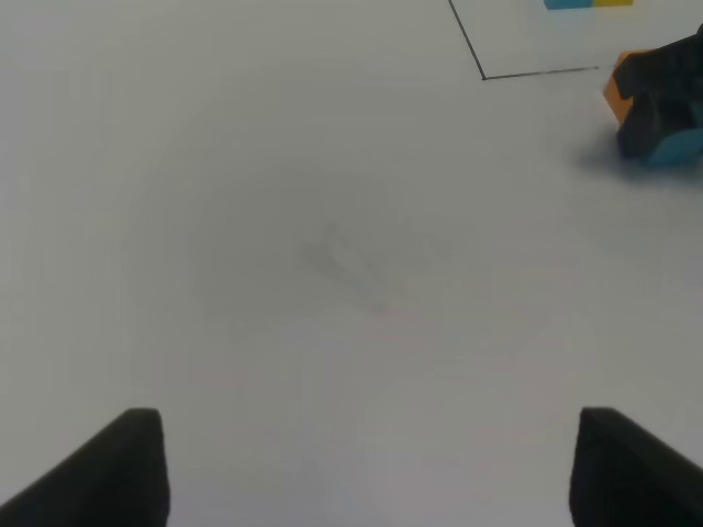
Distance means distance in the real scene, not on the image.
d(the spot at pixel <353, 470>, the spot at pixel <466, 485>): 5.9 cm
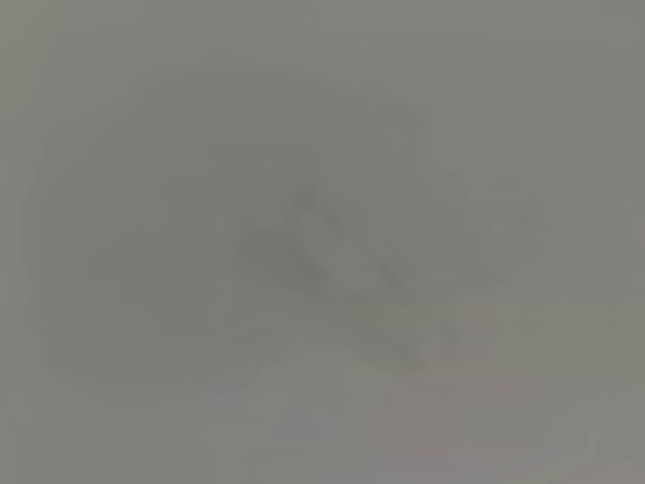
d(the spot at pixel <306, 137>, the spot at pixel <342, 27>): 5.2 cm
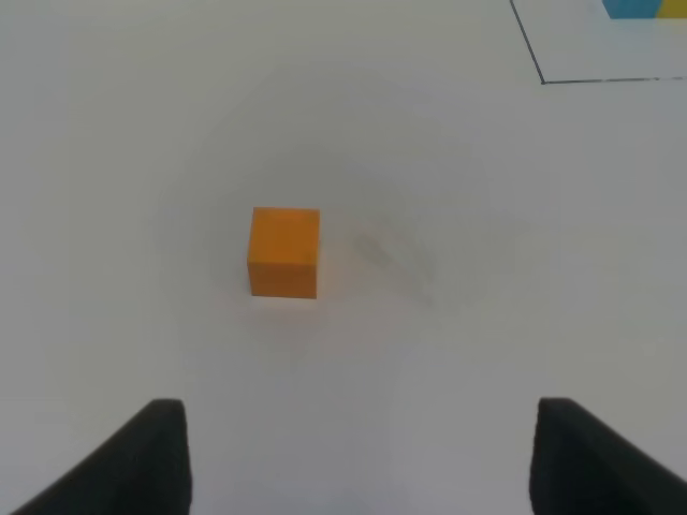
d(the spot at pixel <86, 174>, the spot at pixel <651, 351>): 38.5 cm
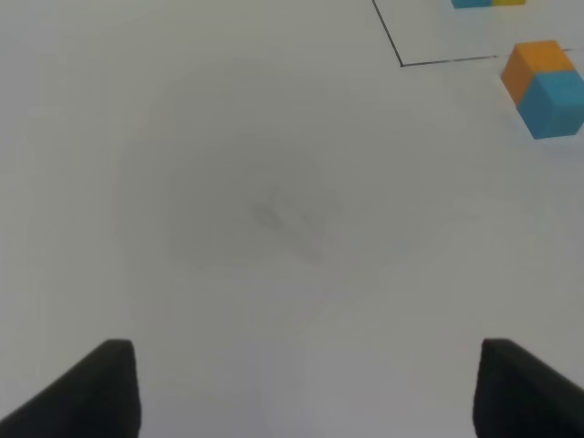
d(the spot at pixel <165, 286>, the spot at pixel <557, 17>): 48.8 cm
